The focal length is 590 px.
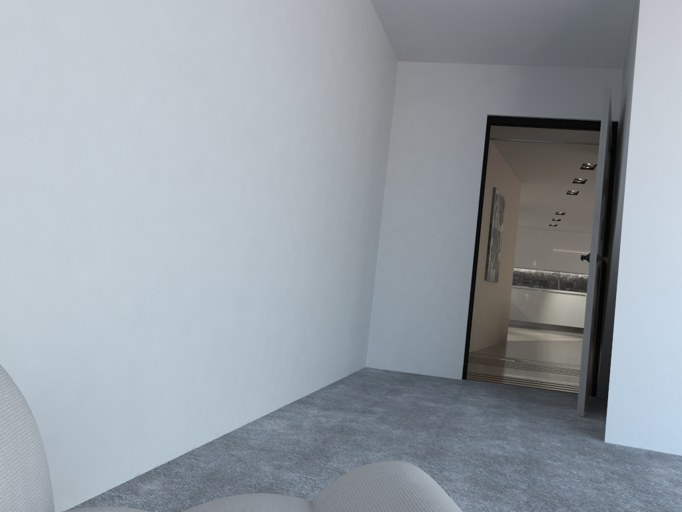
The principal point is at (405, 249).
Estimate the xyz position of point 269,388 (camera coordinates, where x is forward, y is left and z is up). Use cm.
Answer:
(275, 64, -65)

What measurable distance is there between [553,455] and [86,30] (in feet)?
7.55

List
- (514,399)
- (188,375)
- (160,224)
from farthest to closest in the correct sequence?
(514,399)
(188,375)
(160,224)

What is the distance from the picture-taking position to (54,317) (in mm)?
1402

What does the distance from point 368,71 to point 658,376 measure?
259 centimetres

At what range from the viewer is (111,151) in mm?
1545

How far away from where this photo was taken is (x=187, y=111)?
188cm

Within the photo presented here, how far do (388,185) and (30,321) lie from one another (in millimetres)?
3555

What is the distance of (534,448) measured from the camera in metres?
2.64

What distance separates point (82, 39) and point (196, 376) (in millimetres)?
1170

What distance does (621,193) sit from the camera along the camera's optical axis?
3.50 m

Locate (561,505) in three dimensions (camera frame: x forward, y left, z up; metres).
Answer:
(1.93, -0.51, -0.84)

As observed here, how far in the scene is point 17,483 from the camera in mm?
650

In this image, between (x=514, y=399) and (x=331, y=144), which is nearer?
(x=331, y=144)

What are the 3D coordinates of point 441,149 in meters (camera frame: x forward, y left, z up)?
(4.69, -0.29, 0.81)

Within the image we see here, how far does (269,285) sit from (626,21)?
2.83 m

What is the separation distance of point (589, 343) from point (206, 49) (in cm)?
271

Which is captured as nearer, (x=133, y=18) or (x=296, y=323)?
(x=133, y=18)

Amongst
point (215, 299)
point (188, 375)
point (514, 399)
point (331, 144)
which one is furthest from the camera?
point (514, 399)

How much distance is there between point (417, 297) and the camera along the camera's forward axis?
463cm

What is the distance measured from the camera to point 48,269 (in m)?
1.37

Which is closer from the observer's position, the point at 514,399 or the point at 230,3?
the point at 230,3

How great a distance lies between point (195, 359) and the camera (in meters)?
2.06
